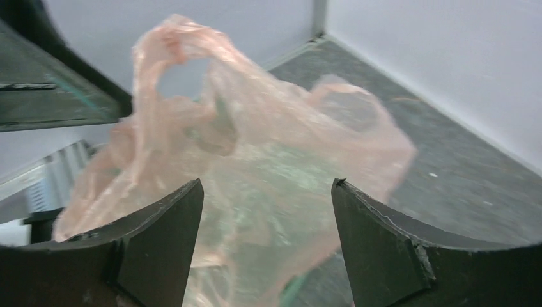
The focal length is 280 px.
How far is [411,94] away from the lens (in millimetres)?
656

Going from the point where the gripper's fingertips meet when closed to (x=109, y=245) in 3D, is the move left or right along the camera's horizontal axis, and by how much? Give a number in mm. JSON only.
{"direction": "left", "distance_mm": 36}

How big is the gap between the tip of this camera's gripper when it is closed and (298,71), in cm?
63.3

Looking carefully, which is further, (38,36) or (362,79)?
(362,79)

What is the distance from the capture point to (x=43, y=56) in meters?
0.152

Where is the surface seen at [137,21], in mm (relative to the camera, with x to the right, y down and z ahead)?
(-265, -267, 551)

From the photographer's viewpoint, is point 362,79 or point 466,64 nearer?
point 466,64

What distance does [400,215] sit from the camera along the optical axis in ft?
0.308

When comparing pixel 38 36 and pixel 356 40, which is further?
pixel 356 40

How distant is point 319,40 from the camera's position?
32.79 inches

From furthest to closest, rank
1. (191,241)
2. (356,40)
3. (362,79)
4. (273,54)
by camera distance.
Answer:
(273,54) > (356,40) > (362,79) > (191,241)

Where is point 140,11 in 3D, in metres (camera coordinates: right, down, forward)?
(-0.256, -0.282, 0.542)

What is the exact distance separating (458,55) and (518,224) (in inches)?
13.10

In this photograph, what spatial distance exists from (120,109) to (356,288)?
164mm

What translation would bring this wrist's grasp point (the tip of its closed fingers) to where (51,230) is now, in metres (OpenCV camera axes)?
(-0.289, 0.085, 0.216)

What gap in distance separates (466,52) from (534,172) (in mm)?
261

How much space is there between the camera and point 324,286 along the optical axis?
1.430ft

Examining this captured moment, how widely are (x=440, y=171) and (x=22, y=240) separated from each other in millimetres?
675

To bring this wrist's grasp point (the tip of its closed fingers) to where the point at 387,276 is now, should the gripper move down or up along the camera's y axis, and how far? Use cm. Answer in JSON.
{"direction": "down", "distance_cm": 1.9}

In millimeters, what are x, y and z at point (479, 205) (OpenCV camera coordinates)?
(376, 92, 491)

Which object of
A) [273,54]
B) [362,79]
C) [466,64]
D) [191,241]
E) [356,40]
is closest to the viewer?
[191,241]

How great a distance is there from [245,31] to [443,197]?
59.1 cm

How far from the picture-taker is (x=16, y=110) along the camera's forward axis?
6.13 inches

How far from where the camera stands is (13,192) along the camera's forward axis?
57.9cm

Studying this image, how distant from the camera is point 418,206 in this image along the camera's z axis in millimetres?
498

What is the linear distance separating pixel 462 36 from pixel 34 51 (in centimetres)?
65.5

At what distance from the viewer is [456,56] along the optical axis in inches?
22.07
